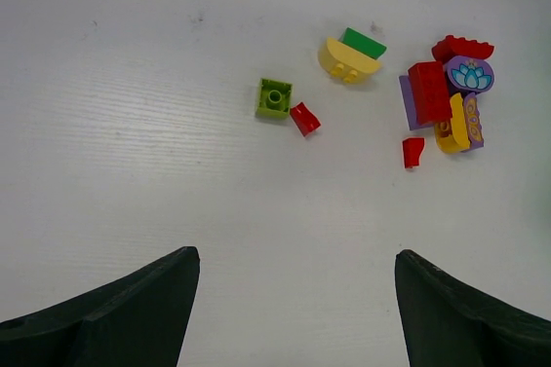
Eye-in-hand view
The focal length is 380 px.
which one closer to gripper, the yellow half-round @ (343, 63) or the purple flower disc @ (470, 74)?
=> Closest is the yellow half-round.
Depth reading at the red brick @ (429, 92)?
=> It's roughly 40.0 centimetres from the lens.
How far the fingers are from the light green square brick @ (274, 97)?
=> Around 26.5 centimetres to the light green square brick @ (274, 97).
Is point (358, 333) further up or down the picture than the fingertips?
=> In the picture, point (358, 333) appears further down.
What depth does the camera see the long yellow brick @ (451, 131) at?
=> Depth: 41.7 centimetres.
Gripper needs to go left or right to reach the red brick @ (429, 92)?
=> The red brick @ (429, 92)? right.
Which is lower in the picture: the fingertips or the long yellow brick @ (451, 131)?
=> In the picture, the fingertips appear lower than the long yellow brick @ (451, 131).
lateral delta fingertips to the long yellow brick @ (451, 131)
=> Around 16.1 centimetres to the right.
